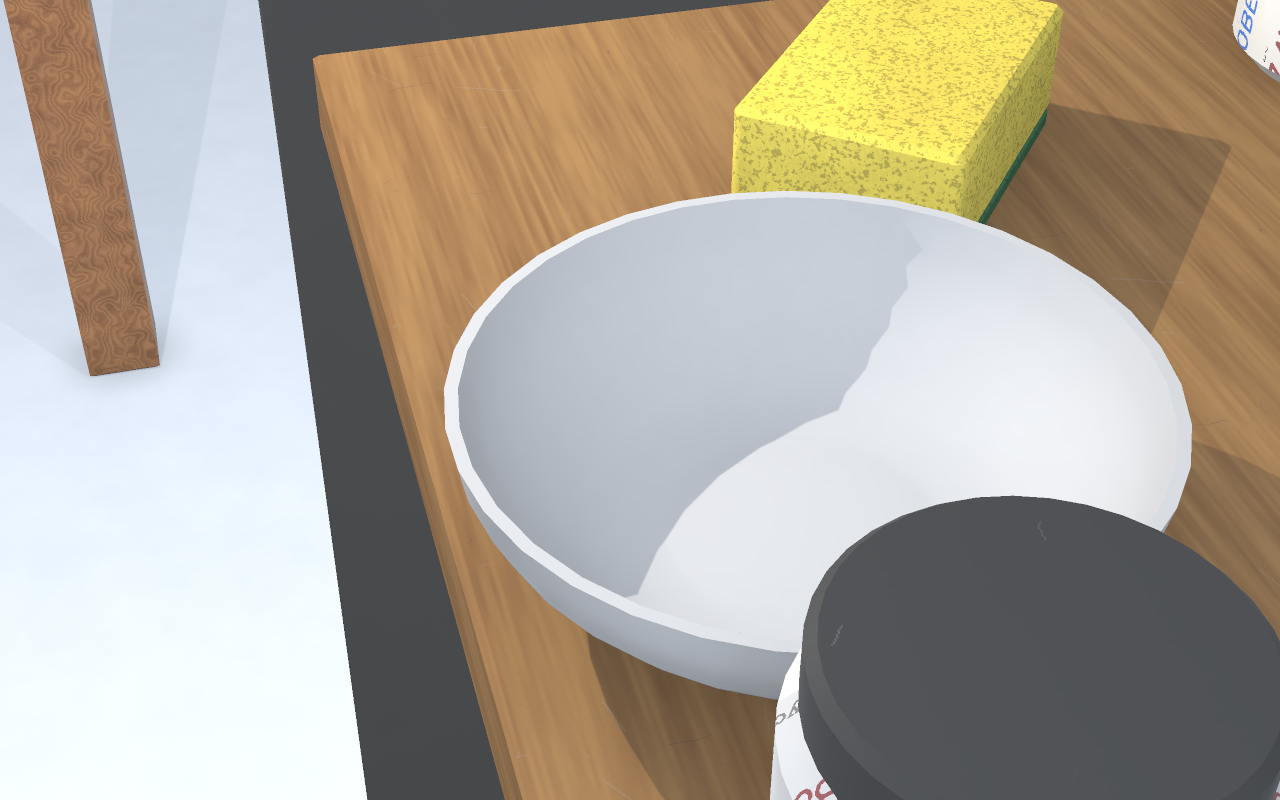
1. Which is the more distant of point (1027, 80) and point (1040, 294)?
Point (1027, 80)
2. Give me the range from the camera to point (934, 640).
About 26.2 centimetres
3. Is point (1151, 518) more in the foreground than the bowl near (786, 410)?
Yes
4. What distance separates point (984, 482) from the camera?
About 42.9 centimetres
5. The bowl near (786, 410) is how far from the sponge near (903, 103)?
About 10.3 centimetres
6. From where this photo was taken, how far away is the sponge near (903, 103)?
About 50.0 centimetres
